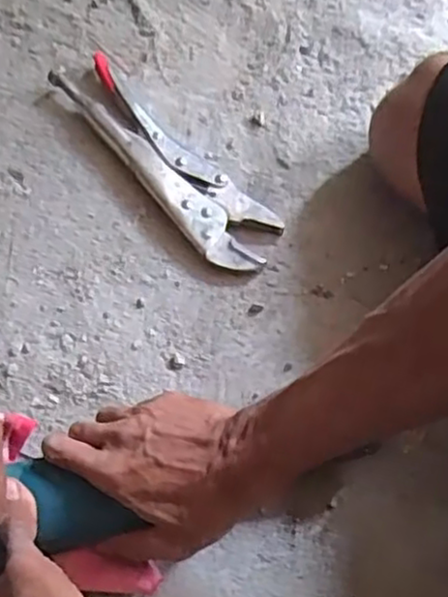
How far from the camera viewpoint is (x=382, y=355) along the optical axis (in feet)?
1.102

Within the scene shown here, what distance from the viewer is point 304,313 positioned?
54.8cm

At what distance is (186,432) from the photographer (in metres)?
0.417

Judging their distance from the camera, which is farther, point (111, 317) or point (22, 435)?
point (111, 317)

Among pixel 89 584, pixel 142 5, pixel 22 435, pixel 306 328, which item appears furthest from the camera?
pixel 142 5

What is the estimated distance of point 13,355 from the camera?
53.0cm

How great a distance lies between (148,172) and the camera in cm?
57.7

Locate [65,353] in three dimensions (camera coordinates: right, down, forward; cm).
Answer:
(-11.9, 4.2, 53.1)

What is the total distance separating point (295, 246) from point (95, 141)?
7.13 inches

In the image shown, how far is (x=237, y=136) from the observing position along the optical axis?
0.616m

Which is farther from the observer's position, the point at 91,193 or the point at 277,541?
the point at 91,193

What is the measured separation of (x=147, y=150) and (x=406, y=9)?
265 mm

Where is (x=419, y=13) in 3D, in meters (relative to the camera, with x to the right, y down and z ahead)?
(0.166, -0.238, 0.666)

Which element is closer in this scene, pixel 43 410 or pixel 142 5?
pixel 43 410

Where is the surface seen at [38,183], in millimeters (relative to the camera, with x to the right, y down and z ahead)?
(-150, -90, 587)

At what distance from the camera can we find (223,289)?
1.818 ft

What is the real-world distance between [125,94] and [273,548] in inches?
14.94

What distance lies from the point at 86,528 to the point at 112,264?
221 millimetres

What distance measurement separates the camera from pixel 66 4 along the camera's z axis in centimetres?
65.3

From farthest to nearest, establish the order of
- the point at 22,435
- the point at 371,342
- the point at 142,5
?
1. the point at 142,5
2. the point at 22,435
3. the point at 371,342

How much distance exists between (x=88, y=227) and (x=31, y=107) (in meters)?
0.122

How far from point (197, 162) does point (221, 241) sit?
0.243 feet

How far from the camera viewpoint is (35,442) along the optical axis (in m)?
0.503
